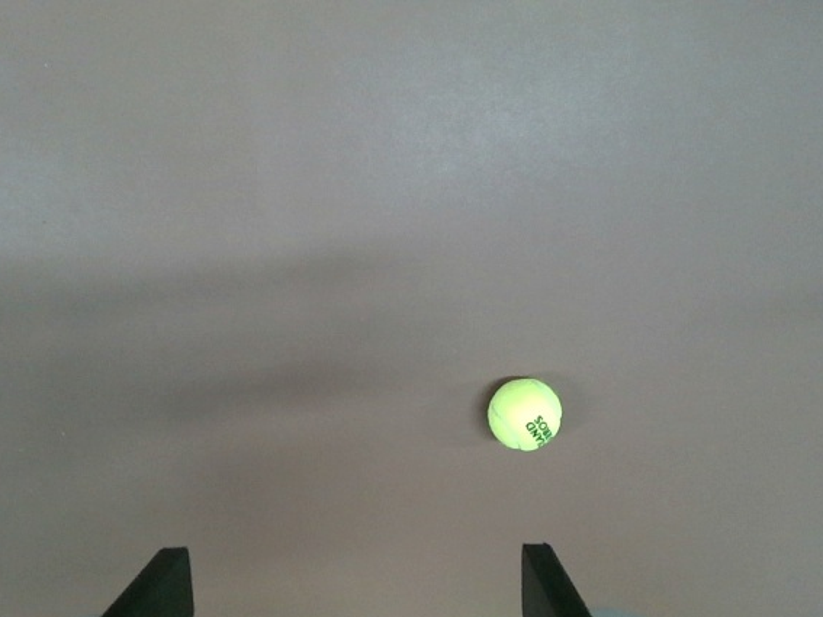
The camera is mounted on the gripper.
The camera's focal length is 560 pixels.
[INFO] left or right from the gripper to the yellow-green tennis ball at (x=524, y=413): right
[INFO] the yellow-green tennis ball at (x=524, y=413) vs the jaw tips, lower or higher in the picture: higher
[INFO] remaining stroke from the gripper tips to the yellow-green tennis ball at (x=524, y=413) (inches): 14
